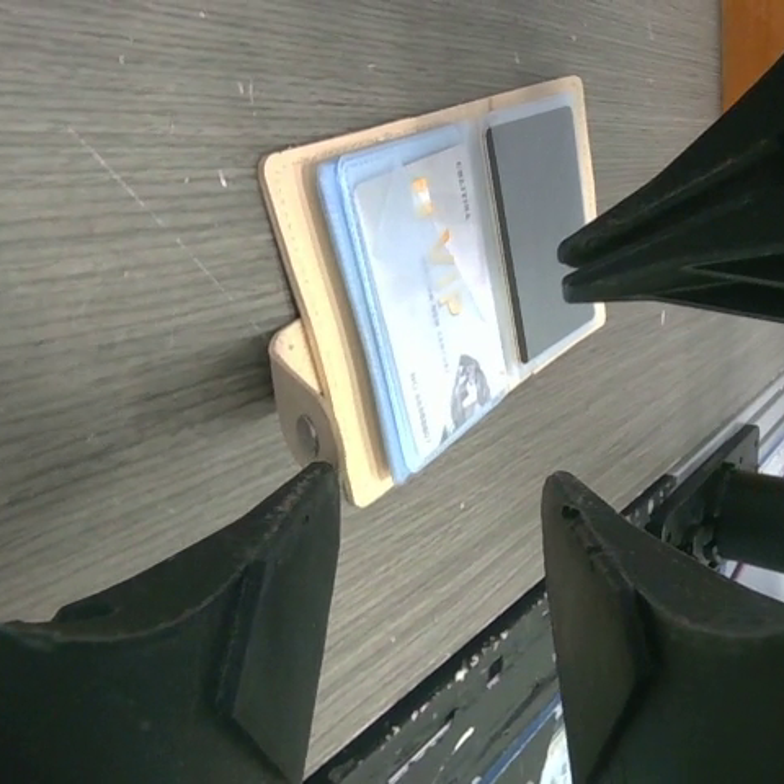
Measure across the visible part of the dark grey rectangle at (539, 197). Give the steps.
Real span ≈ 8.4 cm
Edge pixels: (528, 118), (560, 339)
Span in the image = √((560 - 528)² + (339 - 118)²) = 223 px
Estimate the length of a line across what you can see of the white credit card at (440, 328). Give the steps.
Real span ≈ 8.6 cm
Edge pixels: (413, 163), (458, 432)
Span in the image = √((458 - 413)² + (432 - 163)²) = 273 px
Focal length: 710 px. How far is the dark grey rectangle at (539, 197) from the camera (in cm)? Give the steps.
Distance = focal length × real span / span in the image = 710 × 8.4 / 223 = 26.7 cm
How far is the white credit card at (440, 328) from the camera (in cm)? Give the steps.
Distance = focal length × real span / span in the image = 710 × 8.6 / 273 = 22.4 cm
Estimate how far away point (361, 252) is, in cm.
19.0
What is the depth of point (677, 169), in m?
0.192
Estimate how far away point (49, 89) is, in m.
0.133
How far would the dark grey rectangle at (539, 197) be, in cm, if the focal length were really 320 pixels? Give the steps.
Distance = focal length × real span / span in the image = 320 × 8.4 / 223 = 12.1 cm
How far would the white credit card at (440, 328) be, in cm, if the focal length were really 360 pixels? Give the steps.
Distance = focal length × real span / span in the image = 360 × 8.6 / 273 = 11.3 cm
